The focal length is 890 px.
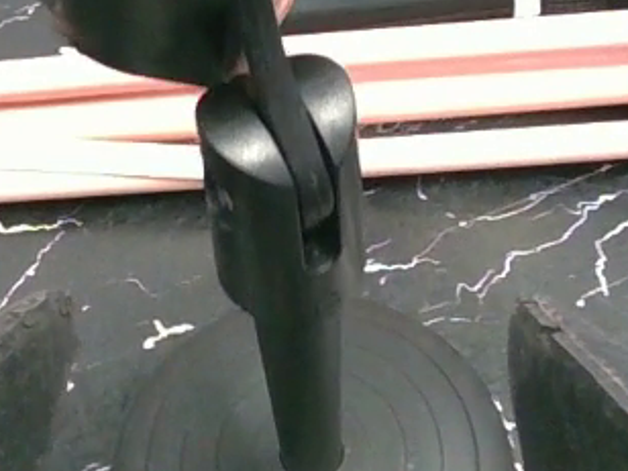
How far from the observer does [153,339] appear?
284mm

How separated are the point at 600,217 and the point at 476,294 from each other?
0.055m

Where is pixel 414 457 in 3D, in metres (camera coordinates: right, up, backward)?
(0.027, -0.059, -0.237)

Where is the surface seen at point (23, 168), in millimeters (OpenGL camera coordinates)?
(-99, 23, -301)

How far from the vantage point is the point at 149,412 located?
250mm

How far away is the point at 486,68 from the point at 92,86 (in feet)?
0.437

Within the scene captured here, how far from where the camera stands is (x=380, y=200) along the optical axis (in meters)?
0.311

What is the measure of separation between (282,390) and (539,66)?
0.571ft

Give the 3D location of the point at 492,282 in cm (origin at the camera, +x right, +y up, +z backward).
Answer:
(5.9, -1.5, -29.1)

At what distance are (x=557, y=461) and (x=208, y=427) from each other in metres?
0.141

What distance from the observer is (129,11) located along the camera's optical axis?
0.098 m

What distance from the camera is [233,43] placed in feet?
0.347

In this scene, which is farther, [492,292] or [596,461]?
[492,292]

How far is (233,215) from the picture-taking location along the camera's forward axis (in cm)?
11.9

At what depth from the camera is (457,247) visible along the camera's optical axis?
29.9cm

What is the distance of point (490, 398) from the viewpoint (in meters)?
0.254

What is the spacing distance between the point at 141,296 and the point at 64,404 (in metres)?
0.042

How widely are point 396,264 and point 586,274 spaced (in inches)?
2.47

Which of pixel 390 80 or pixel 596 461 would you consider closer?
pixel 596 461

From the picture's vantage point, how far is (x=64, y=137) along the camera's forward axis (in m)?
0.300
